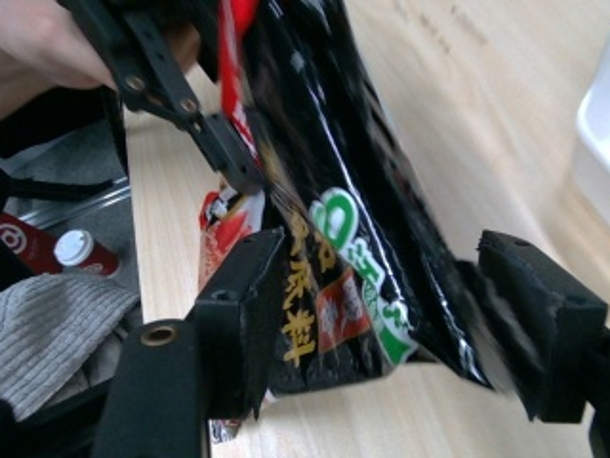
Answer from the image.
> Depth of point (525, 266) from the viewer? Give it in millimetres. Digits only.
80
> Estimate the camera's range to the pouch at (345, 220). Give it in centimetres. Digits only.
11.9
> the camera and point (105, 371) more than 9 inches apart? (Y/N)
Y.
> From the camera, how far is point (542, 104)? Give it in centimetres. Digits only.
25.3
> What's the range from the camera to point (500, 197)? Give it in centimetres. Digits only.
23.5
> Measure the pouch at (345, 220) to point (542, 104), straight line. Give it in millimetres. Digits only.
209
